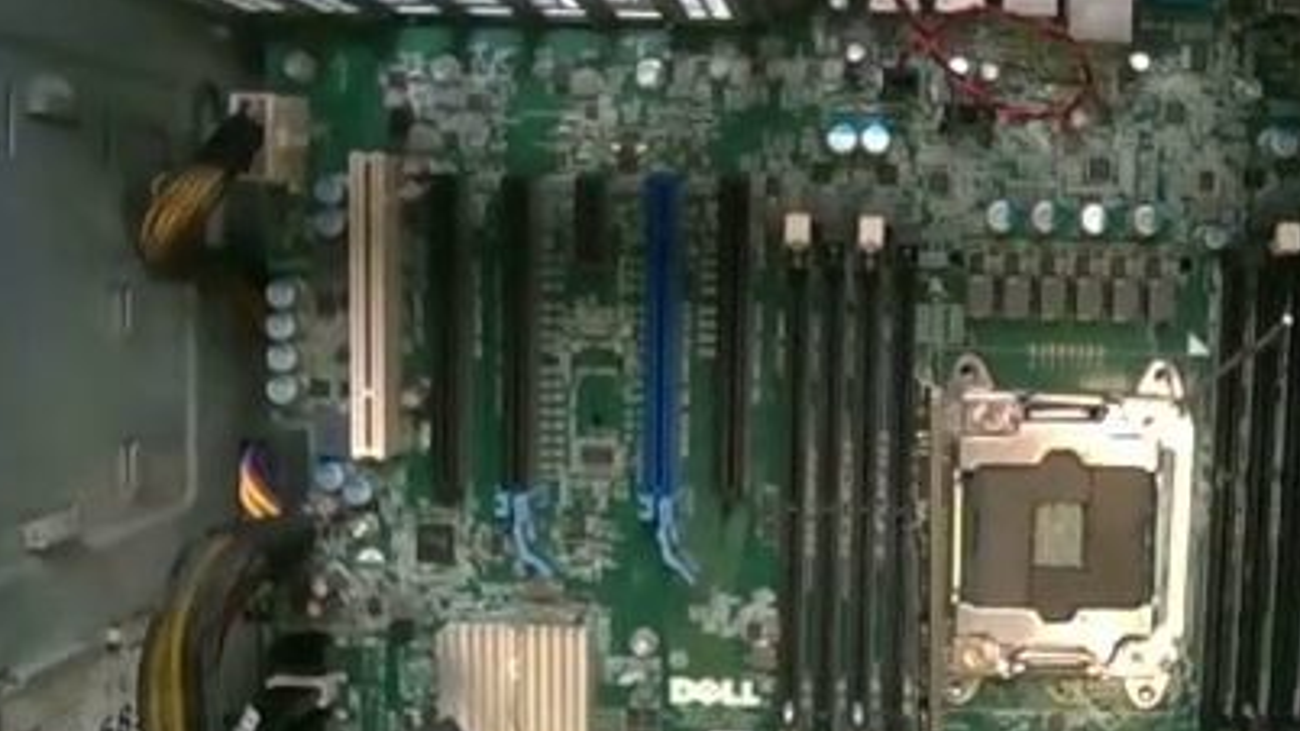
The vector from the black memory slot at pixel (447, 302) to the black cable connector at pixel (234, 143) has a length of 7.7 centimetres.
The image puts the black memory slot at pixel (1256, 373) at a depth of 37.1 centimetres.
